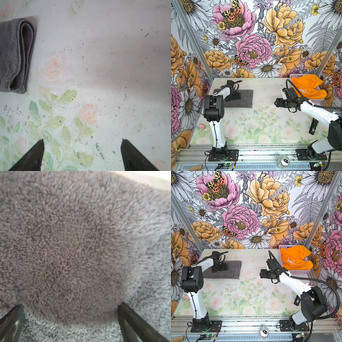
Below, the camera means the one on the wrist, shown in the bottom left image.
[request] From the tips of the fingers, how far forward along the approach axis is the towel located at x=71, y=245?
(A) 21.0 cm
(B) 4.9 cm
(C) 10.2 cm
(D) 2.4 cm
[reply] D
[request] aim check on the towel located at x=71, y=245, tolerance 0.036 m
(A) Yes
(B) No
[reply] B
